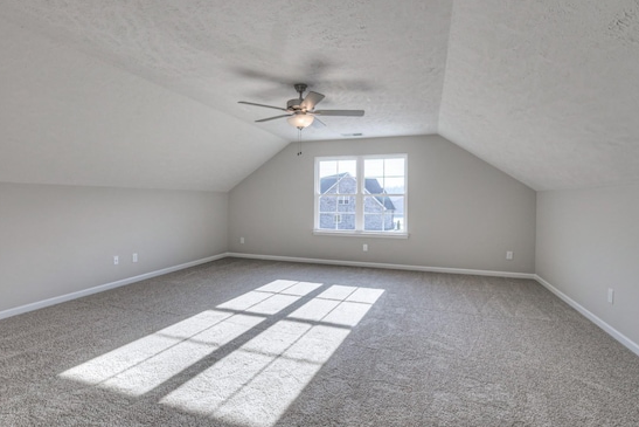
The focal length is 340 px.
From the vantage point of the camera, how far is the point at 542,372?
8.15 ft

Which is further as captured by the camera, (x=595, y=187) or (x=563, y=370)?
(x=595, y=187)

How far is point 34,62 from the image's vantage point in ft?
7.98

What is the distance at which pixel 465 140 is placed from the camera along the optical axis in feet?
15.8

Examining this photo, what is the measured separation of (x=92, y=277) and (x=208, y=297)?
1.50m

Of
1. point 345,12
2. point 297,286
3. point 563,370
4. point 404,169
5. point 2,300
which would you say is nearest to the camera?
point 345,12

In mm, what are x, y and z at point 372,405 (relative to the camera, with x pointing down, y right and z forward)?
(1144, 314, 2092)

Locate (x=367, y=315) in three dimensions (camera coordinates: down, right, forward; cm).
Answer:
(107, 51, 367)

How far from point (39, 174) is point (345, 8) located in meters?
3.55

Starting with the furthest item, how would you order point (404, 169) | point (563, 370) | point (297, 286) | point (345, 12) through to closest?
point (404, 169) → point (297, 286) → point (563, 370) → point (345, 12)

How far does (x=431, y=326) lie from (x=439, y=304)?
2.39 ft

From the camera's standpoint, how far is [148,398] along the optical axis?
213cm

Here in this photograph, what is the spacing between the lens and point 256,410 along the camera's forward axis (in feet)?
6.69

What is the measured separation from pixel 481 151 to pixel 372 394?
3.83 metres

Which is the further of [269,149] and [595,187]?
[269,149]

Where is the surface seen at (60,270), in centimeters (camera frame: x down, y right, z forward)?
(65, -295, 393)

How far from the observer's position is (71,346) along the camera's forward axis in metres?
2.81

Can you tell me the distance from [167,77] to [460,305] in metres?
3.86

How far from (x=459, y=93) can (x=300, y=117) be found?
1488 millimetres

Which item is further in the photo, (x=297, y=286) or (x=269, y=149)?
(x=269, y=149)

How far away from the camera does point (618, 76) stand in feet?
5.45

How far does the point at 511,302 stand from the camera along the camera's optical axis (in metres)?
4.11

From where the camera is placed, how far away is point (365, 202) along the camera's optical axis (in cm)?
616
